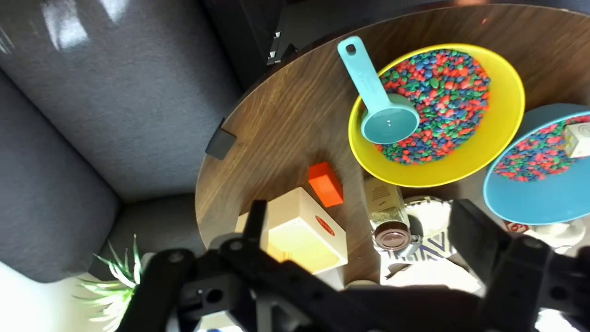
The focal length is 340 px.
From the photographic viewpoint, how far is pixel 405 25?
14.05 inches

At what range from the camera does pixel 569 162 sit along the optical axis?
18.44 inches

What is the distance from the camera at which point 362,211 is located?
54.9 cm

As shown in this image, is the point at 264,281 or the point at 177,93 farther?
the point at 177,93

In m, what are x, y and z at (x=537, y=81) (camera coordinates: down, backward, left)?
(-0.102, -0.398, -0.282)

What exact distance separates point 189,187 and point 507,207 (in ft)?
3.95

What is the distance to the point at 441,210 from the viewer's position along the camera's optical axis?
0.53 meters

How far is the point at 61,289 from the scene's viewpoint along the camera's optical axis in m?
1.31

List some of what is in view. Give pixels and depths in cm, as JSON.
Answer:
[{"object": "teal scoop", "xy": [373, 97], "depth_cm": 34.3}, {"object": "yellow bowl", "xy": [442, 173], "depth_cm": 42.9}, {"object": "blue bowl", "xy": [534, 198], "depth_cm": 49.0}]

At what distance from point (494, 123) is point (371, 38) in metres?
0.17

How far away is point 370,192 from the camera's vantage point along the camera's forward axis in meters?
0.48

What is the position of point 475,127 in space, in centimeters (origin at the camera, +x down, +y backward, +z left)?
(-4.9, -40.9, -21.6)

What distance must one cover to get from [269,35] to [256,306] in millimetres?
1488

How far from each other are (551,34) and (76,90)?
4.162ft

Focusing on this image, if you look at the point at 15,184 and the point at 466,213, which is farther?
the point at 15,184

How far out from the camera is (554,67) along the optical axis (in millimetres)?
385

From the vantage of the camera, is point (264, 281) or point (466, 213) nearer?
point (264, 281)

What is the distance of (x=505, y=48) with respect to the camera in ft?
1.22
